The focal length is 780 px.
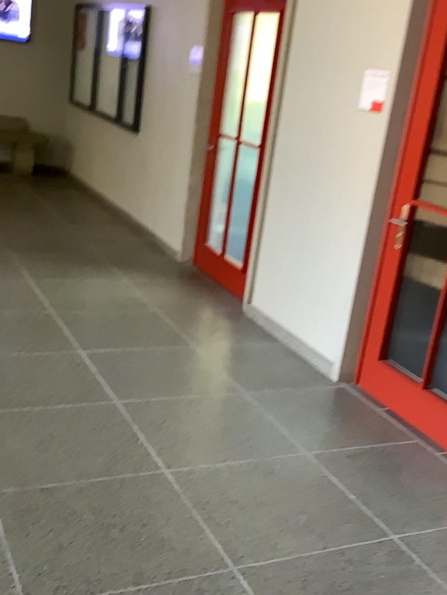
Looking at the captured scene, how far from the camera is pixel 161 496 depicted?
2995mm

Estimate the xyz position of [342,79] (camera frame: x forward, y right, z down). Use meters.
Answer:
(4.49, 0.68, -1.25)

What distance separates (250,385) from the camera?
4.14 m

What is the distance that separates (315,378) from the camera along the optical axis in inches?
173

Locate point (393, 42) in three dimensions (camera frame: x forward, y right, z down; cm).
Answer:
(399, 87, -130)

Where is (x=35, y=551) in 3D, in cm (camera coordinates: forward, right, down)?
(258, -61, 83)

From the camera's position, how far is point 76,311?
484 cm

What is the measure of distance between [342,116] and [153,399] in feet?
6.45

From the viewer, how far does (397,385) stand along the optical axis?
13.5 feet

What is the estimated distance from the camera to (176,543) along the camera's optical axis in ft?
8.90

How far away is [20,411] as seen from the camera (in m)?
3.51

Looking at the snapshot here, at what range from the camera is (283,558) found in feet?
8.86

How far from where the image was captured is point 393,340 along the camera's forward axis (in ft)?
13.8
